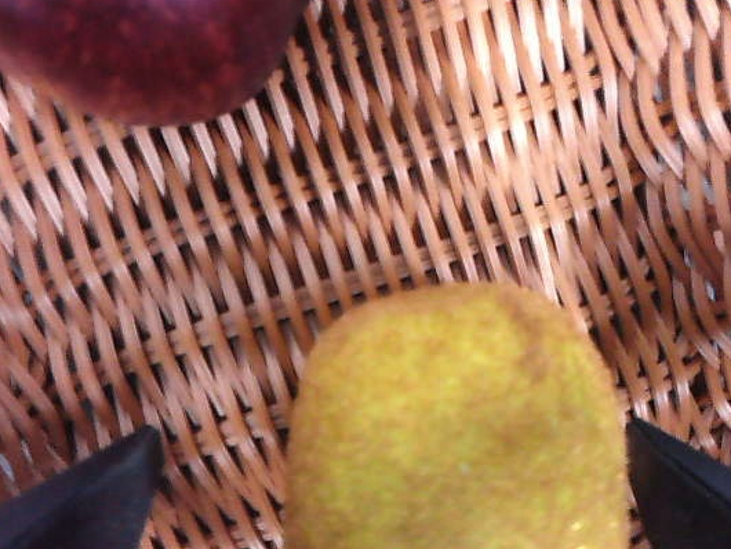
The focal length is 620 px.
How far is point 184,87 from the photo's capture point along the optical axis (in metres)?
0.093

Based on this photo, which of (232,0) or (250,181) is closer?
(232,0)

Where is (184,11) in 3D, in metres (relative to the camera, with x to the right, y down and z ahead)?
(-0.024, -0.034, 0.084)

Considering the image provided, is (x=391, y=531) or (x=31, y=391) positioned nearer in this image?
(x=391, y=531)

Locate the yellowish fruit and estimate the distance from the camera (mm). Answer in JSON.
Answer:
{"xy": [454, 453], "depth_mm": 88}

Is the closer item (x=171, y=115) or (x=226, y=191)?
(x=171, y=115)

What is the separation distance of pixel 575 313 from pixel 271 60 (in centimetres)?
8.3

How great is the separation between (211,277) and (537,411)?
7.4 cm

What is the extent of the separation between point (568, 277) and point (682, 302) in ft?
0.081

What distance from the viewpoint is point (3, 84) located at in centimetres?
12.8

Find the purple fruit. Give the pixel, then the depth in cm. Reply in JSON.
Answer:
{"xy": [135, 28], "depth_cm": 8.4}

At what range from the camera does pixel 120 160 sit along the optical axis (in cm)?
12.9

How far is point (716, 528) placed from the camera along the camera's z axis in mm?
88

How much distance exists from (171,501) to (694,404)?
0.387ft

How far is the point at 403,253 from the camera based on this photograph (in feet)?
0.440

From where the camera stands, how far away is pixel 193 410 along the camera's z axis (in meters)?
0.135

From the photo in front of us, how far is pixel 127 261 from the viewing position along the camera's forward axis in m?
0.131

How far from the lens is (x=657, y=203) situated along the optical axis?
130 mm

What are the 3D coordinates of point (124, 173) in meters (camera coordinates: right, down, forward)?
(-0.048, -0.020, 0.129)

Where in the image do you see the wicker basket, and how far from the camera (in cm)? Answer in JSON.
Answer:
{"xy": [428, 163], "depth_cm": 13.2}
